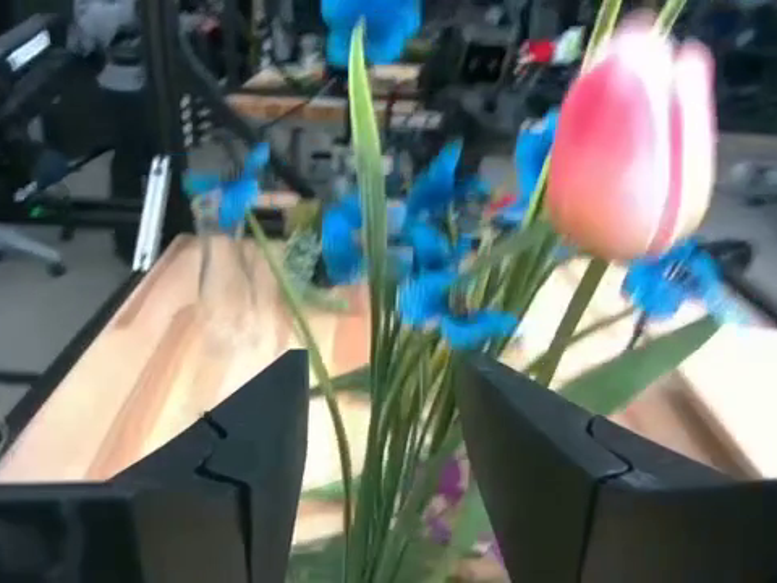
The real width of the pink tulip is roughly 3.2cm.
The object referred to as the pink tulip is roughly 4.6cm long.
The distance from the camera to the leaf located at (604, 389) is 14.6cm.
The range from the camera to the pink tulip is 10.1cm.
